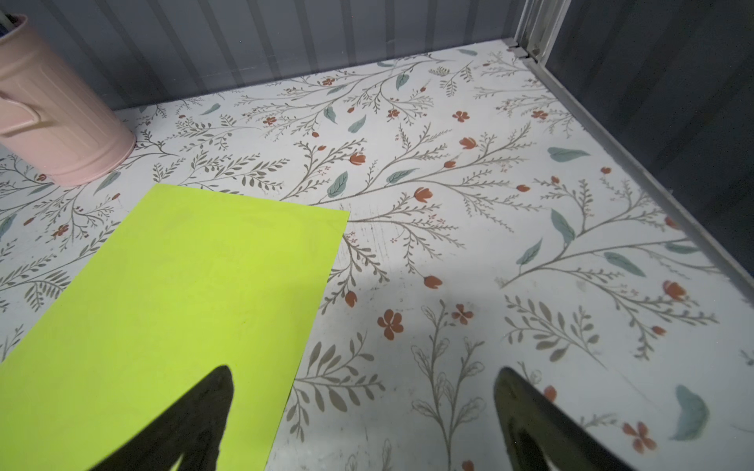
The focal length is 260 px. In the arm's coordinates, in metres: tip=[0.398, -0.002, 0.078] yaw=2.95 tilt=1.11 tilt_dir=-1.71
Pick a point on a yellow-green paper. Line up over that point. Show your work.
Yellow-green paper: pixel (197, 293)
Spot straight below the gripper: (377, 405)
Error right in the image ~ -0.133 m
Error up in the image ~ 0.065 m
Image right, in the arm's axes = (cos(yaw), sin(yaw)) = (cos(2.95), sin(2.95)) = (-0.982, 0.190)
Image up, in the arm's axes = (-sin(yaw), cos(yaw)) = (-0.190, -0.982)
Move = error right * image right + error up * image up = -0.133 * (-0.982, 0.190) + 0.065 * (-0.190, -0.982) = (0.118, -0.089) m
Target = tip + move = (0.398, -0.002) + (0.118, -0.089) = (0.516, -0.091) m
Length of the move = sqrt(0.118**2 + (-0.089)**2) = 0.148 m
Lined up to begin with (within 0.02 m)? 0.148 >= 0.02, so no
